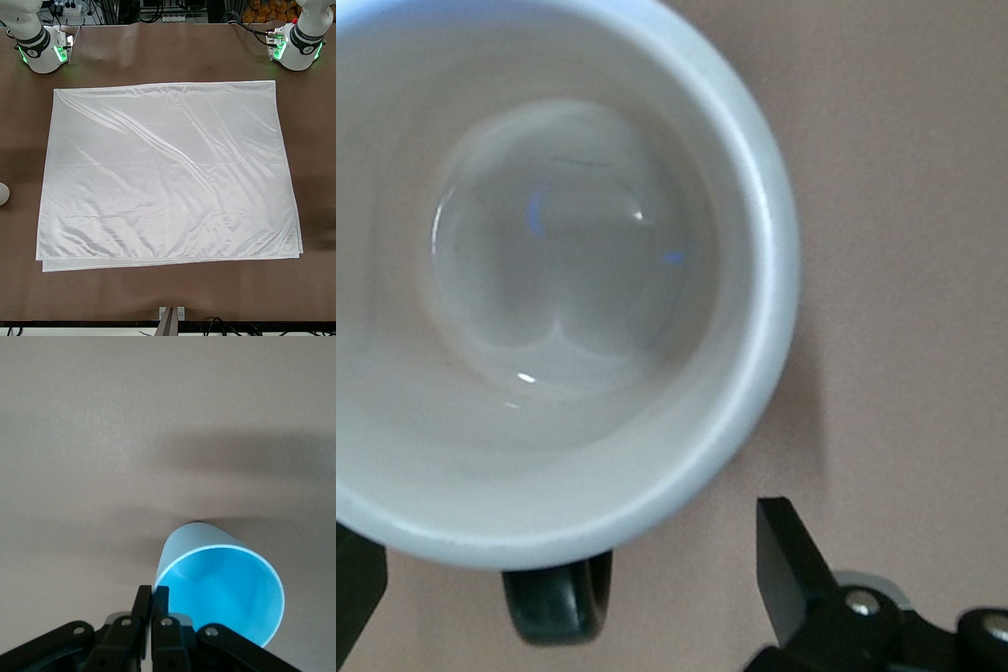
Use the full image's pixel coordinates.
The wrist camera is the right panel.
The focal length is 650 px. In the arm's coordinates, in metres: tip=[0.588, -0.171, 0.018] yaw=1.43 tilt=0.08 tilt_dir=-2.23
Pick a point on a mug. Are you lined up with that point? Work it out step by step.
Mug: at (495, 255)
Spot straight below the gripper: (571, 509)
Error right in the image ≈ -0.024 m
Error up in the image ≈ 0.064 m
Image right, in the arm's axes = (cos(yaw), sin(yaw)) = (cos(1.43), sin(1.43)) = (0.140, 0.990)
Image up, in the arm's axes = (-sin(yaw), cos(yaw)) = (-0.990, 0.140)
Move = error right × image right + error up × image up = -0.024 × (0.140, 0.990) + 0.064 × (-0.990, 0.140) = (-0.067, -0.015) m
New position = tip + move = (0.588, -0.171) + (-0.067, -0.015) = (0.521, -0.186) m
Length of the move = √((-0.067)² + (-0.015)²) = 0.069 m
Lined up (within 0.02 m)? 0.069 ≥ 0.02, so no
